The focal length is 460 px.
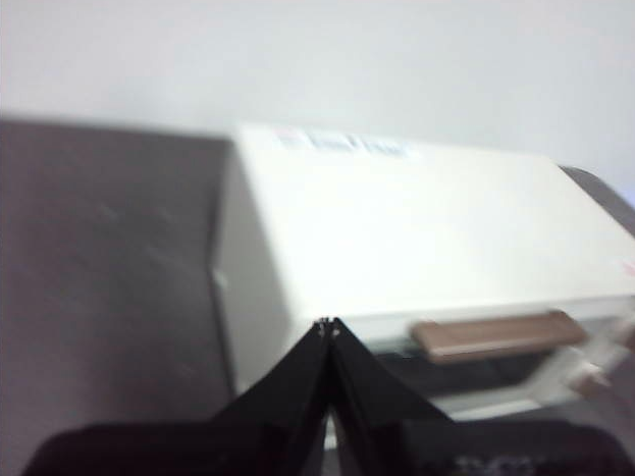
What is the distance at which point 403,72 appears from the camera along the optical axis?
74.5 cm

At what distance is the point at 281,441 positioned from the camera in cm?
6.8

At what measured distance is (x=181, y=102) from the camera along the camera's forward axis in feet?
2.280

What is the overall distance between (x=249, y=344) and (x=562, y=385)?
0.327 m

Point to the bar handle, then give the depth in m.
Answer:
(496,334), 0.306 m

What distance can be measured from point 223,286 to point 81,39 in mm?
402

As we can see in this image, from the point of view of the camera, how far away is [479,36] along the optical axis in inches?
28.78

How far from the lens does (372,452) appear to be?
7.0 cm

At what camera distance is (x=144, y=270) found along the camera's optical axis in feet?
1.697

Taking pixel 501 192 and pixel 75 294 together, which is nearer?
pixel 501 192

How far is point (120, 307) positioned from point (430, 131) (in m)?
0.611

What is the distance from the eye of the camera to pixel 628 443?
51.7 centimetres

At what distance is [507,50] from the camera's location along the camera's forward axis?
76.3cm

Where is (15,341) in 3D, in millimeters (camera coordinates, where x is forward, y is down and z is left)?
(417, 92, 266)

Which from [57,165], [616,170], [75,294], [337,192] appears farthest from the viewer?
[616,170]

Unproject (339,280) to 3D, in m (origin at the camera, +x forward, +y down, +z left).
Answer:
(0.290, 0.027, -0.014)

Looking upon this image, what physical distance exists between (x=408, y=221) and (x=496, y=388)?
0.200 m

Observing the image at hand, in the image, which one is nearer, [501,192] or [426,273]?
[426,273]
